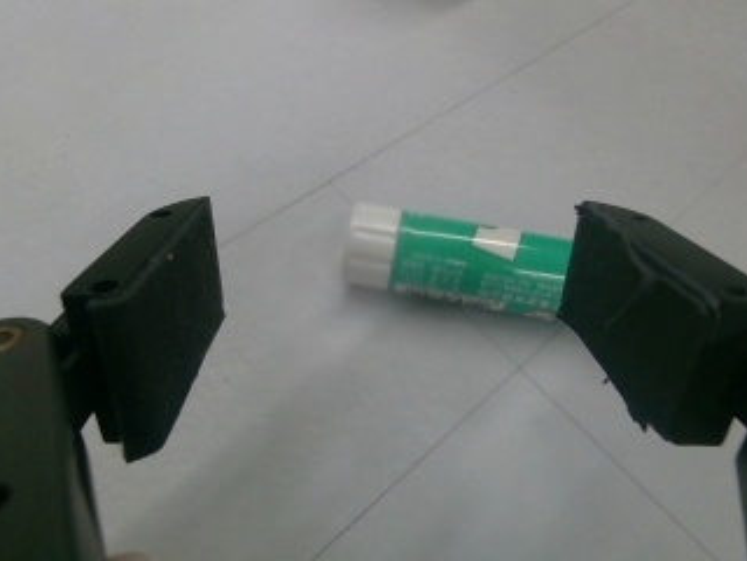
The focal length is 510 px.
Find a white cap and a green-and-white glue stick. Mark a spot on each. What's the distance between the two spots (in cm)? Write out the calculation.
White cap: pixel (374, 223), depth ≈ 15.1 cm
Green-and-white glue stick: pixel (440, 258), depth ≈ 14.8 cm
Gap in the image plane ≈ 2.2 cm
Depth gap = 15.1 − 14.8 = 0.3 cm
Straight-line distance = √(gap in the image plane² + depth gap²) = √(2.2² + 0.3²) = 2.2 cm
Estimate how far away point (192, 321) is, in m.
0.10
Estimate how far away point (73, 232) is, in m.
0.17
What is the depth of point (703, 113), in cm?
21.6
